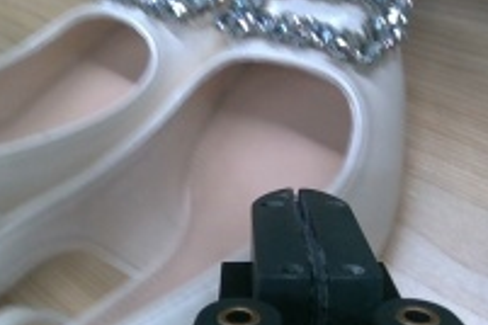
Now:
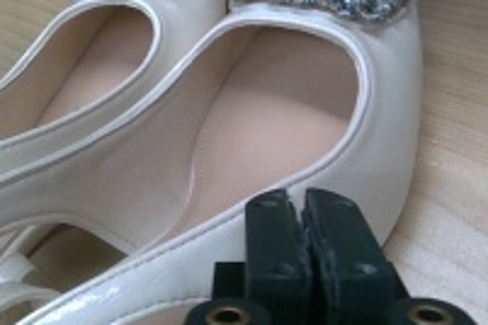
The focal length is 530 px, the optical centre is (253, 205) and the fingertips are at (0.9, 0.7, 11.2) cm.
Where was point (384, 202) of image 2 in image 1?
[369, 229]
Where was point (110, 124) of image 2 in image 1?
[118, 153]
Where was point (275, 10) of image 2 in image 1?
[273, 48]
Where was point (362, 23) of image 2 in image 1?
[355, 64]
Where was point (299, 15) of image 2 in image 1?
[297, 54]
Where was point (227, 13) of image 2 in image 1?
[224, 45]
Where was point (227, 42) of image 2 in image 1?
[224, 73]
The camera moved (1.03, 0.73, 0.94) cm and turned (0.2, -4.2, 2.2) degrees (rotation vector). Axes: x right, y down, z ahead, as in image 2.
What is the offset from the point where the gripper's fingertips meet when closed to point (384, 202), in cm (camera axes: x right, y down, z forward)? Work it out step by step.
Match in image 1: (369, 229)
Lens distortion: small
Without the rotation = (369, 229) rotated by (-0.2, 4.2, -2.2) degrees = (411, 226)
Shift in x = 411 − 384 = 27 px
Pixels from centre = 411 − 253 = 158 px
Depth = (focal length × move right − pixels from centre × move ahead) ÷ shift = (530 × 1.03 − 158 × 0.94) ÷ 27 = (545.9 − 148.52) ÷ 27 = 397.38 ÷ 27 = 14.7 cm
Right of the camera = (x − centre x) × depth ÷ focal length = (384 − 253) × 14.7 ÷ 530 = 3.6 cm
Down from the camera = (y − centre y) × depth ÷ focal length = (202 − 205) × 14.7 ÷ 530 = -0.1 cm
From the fingertips = (right, down, depth) − fingertips = (3.6, -0.1, 14.7) − (0.9, 0.7, 11.2) = (2.7, -0.8, 3.5) cm
Between the fingers? no
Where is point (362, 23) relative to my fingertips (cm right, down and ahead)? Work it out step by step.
Match in image 1: (355, 64)
Lens distortion: small
Without the rotation = (355, 64) rotated by (-0.2, 4.2, -2.2) degrees = (390, 59)
Shift in y = 59 − 23 = 36 px
Pixels from centre = 59 − 205 = -146 px
Depth = (focal length × move down − pixels from centre × move ahead) ÷ shift = (530 × 0.73 − (-146) × 0.94) ÷ 36 = (386.9 − (-137.24)) ÷ 36 = 524.14 ÷ 36 = 14.6 cm
Right of the camera = (x − centre x) × depth ÷ focal length = (362 − 253) × 14.6 ÷ 530 = 3.0 cm
Down from the camera = (y − centre y) × depth ÷ focal length = (23 − 205) × 14.6 ÷ 530 = -5.0 cm
From the fingertips = (right, down, depth) − fingertips = (3.0, -5.0, 14.6) − (0.9, 0.7, 11.2) = (2.1, -5.7, 3.4) cm
Between the fingers? no
